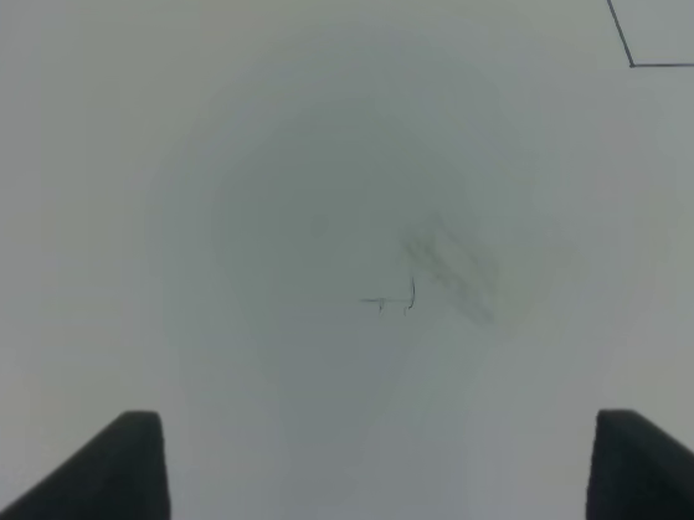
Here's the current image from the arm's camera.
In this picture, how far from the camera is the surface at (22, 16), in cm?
52.4cm

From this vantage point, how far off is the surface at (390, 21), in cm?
52.2cm

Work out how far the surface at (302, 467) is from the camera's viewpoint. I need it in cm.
35.2cm

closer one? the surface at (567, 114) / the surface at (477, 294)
the surface at (477, 294)

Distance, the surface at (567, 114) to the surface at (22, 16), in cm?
37.3cm

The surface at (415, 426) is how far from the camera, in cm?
36.2cm

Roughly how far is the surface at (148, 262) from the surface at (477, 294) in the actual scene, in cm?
17.8cm

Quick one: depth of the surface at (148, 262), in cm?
41.3cm

